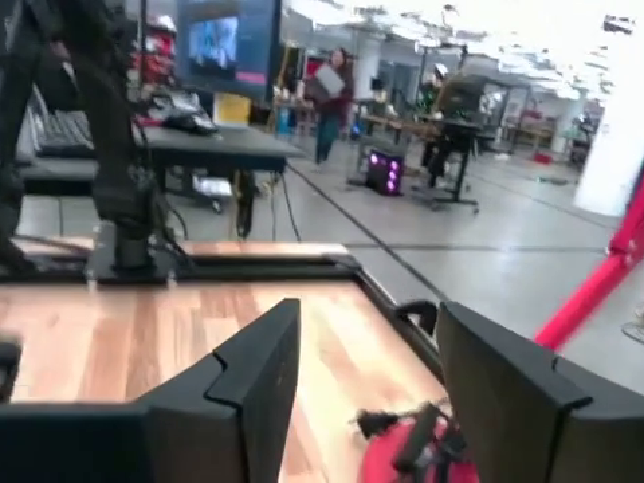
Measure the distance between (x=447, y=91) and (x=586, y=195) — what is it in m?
2.352

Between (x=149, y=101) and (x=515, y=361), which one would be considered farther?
(x=149, y=101)

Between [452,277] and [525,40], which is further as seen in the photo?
[525,40]

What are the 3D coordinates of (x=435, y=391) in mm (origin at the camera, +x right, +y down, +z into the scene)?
(139, 183, 526)

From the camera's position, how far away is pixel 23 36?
1.184 ft

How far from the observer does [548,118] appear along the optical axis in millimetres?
5631

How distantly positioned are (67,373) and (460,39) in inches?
230.23

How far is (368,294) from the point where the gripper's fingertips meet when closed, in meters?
0.641

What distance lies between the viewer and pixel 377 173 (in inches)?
211.61

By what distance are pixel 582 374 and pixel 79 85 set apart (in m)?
0.563

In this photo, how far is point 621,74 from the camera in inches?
203.06

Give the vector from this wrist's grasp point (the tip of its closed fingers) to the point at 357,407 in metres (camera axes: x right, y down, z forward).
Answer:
(0.028, 0.164, 0.370)

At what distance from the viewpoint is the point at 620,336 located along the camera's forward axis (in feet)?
9.132

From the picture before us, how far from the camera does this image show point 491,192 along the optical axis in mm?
5954

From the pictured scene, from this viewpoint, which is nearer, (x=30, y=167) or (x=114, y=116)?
(x=114, y=116)

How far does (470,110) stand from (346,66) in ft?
4.941

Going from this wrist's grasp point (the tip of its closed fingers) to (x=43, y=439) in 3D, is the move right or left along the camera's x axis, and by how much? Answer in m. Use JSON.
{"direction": "left", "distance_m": 0.035}

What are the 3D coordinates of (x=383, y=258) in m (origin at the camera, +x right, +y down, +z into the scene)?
(0.475, 0.130, 3.361)

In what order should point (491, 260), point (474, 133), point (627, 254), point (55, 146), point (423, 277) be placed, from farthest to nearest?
point (474, 133), point (491, 260), point (423, 277), point (55, 146), point (627, 254)

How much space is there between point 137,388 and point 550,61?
618.2cm

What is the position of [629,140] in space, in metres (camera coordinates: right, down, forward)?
(3.787, -1.245, 5.241)

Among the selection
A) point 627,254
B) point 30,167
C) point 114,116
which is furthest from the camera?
point 30,167

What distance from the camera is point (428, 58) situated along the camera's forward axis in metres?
5.349

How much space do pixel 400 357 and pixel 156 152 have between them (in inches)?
29.03

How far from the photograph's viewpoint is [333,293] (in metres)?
0.733

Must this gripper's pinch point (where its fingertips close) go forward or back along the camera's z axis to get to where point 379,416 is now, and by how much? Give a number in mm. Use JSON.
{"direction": "forward", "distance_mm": 308}

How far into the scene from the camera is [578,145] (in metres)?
5.623
